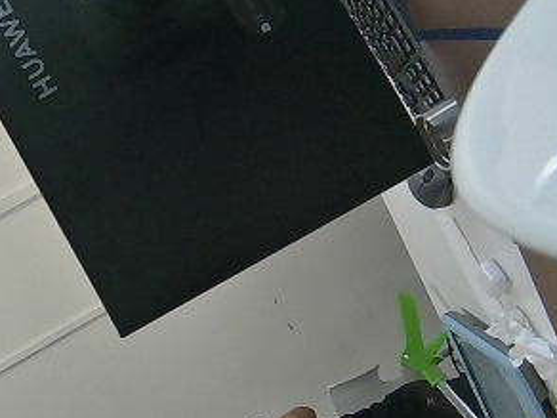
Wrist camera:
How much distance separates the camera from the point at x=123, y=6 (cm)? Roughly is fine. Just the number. 78
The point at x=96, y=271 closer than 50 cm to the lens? Nope
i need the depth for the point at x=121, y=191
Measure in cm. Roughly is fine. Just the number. 75
